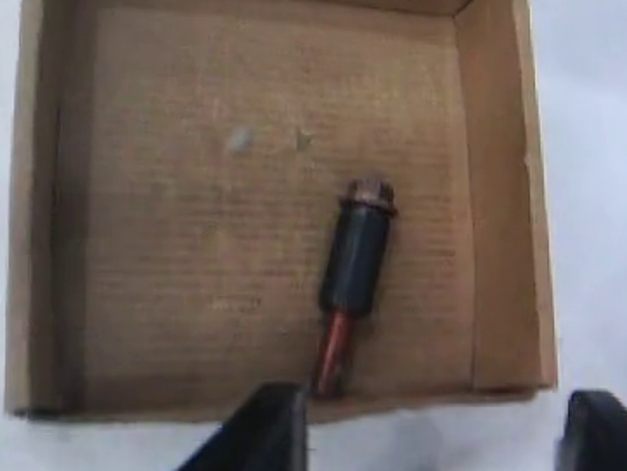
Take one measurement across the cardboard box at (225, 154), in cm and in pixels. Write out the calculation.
True span: about 15.6 cm
Edges: (12, 149), (540, 162)
Span in the image = sqrt((540 - 12)^2 + (162 - 149)^2) = 528 px
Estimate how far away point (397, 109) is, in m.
0.309
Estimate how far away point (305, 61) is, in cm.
30.2
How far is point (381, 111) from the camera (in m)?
0.307
